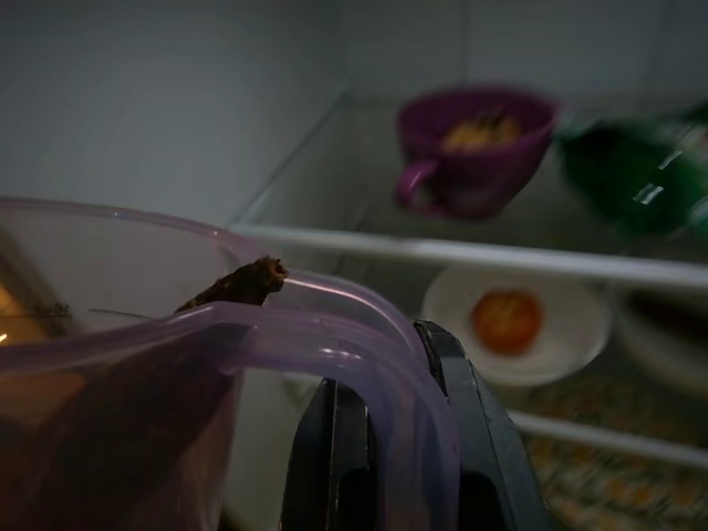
Thinking about the purple mug, would the orange fruit at (509, 320) need to go farther away from the camera or closer to the camera to end up in the same spot? closer
In the image, is the orange fruit at (509, 320) down or up with respect to the purple mug? down
The green packet is where the orange fruit at (509, 320) needs to go. Does it have to move closer to the camera or farther from the camera? closer
With the green packet as the goal, is the required motion of the orange fruit at (509, 320) to the left or to the right in the image? right
Toward the orange fruit at (509, 320), does the green packet need to move up or down in the image? down
which way should the purple mug move sideways to be horizontally centered in the image? one word please. left
